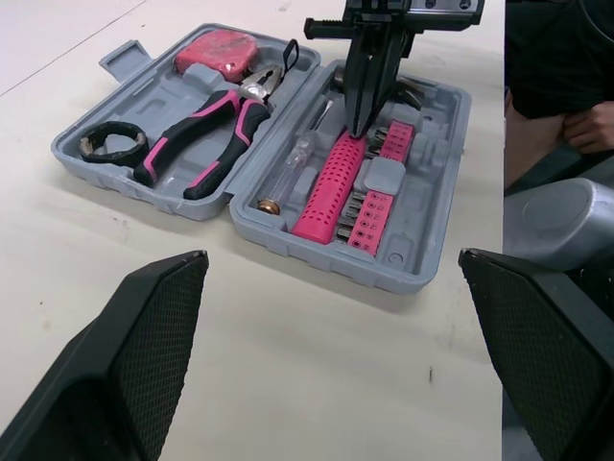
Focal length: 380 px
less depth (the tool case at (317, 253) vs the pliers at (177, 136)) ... The tool case.
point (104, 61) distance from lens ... 27.4 cm.
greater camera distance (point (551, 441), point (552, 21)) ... Point (552, 21).
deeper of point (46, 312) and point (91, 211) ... Point (91, 211).
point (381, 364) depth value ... 19.1 cm.
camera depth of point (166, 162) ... 24.4 cm.
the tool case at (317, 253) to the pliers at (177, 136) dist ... 12.7 cm.
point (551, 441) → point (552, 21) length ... 92.0 cm.
